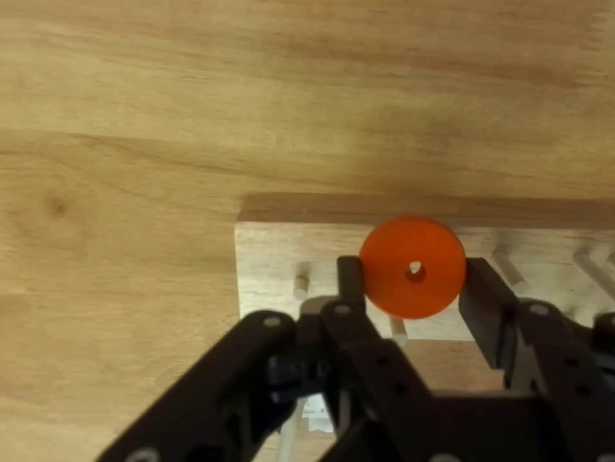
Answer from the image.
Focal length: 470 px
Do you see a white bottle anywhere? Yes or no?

No.

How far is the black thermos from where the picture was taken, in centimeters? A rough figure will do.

I'd need a view that shows the black thermos, and this one doesn't.

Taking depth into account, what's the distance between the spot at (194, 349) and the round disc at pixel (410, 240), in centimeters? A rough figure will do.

Roughly 12 centimeters.

